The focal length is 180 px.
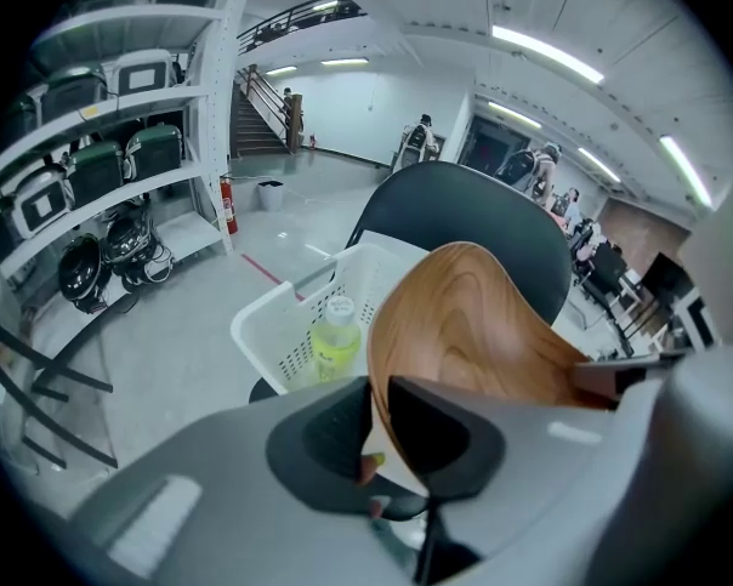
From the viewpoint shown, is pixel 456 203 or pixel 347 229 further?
pixel 347 229

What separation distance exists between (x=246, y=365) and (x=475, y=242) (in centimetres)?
90.0

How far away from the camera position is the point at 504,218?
10.47 inches

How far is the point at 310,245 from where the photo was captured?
1.38 meters

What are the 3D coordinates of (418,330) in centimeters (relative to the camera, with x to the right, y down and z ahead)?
(4.7, 3.5, 16.2)

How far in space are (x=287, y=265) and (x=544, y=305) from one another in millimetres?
1269

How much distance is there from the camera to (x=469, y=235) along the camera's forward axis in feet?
0.99

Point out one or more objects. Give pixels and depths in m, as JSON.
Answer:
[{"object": "basket", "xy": [287, 323], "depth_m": 0.232}]

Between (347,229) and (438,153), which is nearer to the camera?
(347,229)

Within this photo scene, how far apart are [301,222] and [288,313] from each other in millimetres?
1617

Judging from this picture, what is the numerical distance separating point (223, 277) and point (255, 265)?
0.21 meters

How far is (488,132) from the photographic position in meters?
3.67

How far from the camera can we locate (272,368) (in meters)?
0.25

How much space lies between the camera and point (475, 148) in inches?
164.98

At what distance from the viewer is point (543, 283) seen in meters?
0.25

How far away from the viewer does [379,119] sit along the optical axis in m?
3.01

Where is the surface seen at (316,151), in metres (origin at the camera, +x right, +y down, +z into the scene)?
(-1.396, -3.766, 4.051)

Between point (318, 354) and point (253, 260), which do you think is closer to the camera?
point (318, 354)
